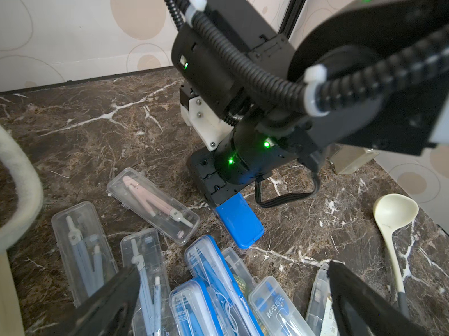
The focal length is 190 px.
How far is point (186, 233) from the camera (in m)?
0.267
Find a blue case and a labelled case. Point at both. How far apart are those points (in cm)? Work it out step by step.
Blue case: at (244, 225), depth: about 28.1 cm
Labelled case: at (90, 266), depth: about 22.4 cm
Offset across the image: about 18.8 cm
Depth offset = 28.1 - 22.4 = 5.7 cm
Straight-line distance = sqrt(offset across the image^2 + depth offset^2) = sqrt(18.8^2 + 5.7^2) = 19.6 cm
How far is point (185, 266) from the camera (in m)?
0.257
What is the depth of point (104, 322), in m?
0.070
